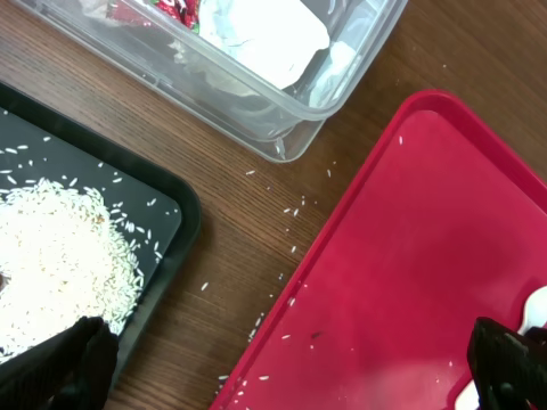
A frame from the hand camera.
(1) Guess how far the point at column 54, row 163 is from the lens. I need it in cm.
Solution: About 24.4 centimetres
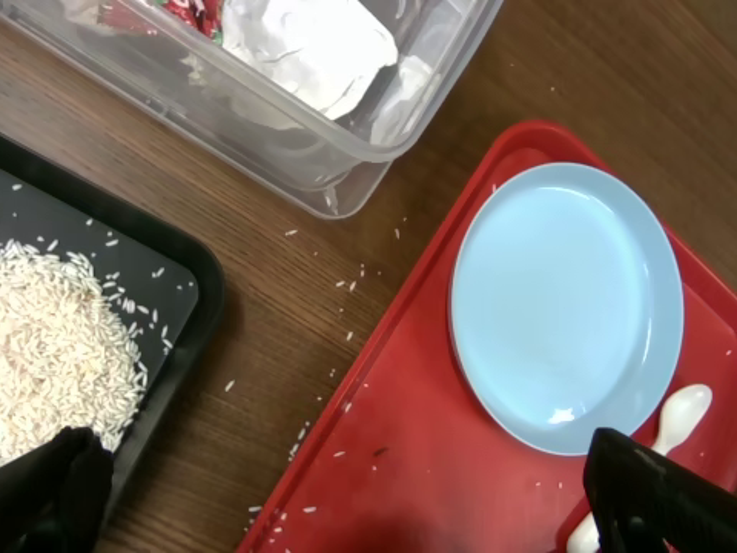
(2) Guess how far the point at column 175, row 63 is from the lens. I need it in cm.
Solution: About 24.0 centimetres
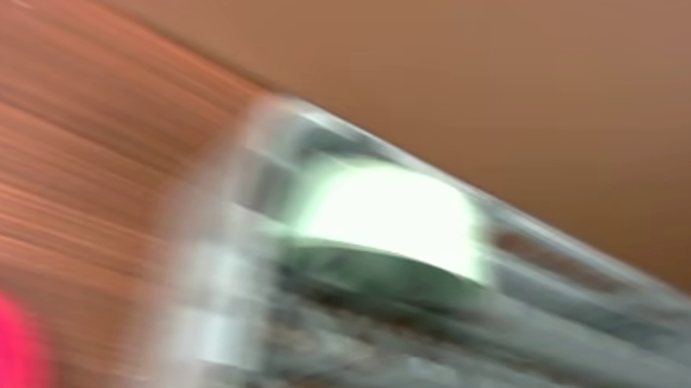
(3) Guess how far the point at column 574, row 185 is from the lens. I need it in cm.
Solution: About 46.7 centimetres
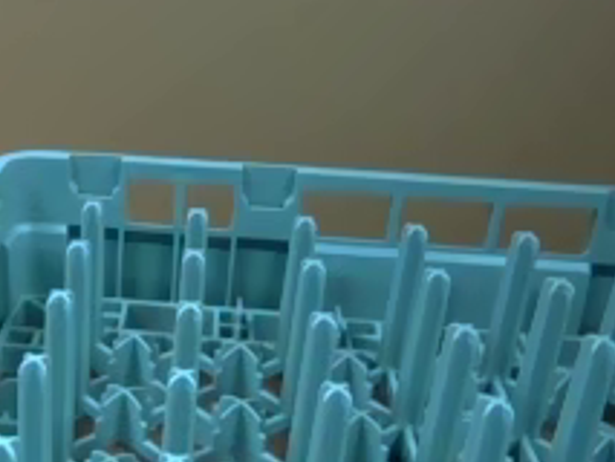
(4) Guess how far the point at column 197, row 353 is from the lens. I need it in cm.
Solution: About 43.5 centimetres
